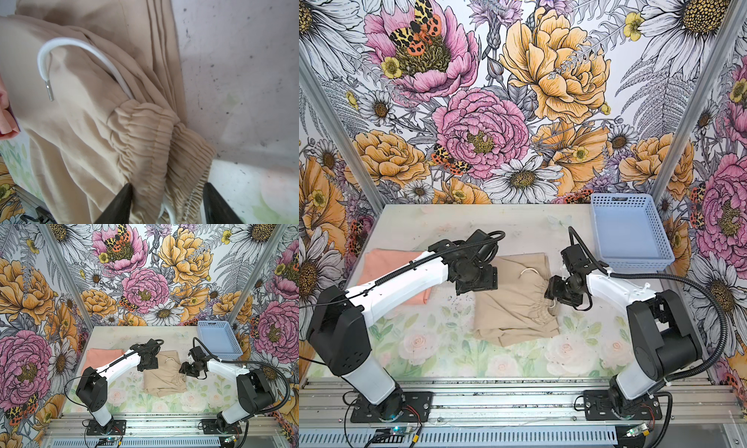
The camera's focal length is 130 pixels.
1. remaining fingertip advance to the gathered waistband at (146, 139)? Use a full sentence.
The gathered waistband at (146, 139) lies ahead of the gripper tips, along the gripper axis, by 0.7 centimeters.
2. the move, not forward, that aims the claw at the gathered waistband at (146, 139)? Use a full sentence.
You point straight at the gathered waistband at (146, 139) after moving 1.3 centimeters to the left and 3.8 centimeters up.
